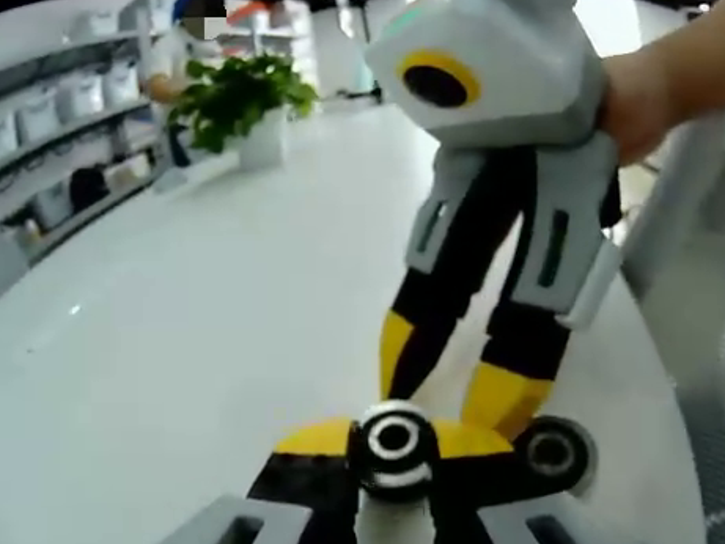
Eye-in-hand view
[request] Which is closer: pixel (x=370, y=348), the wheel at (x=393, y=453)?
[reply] wheel at (x=393, y=453)
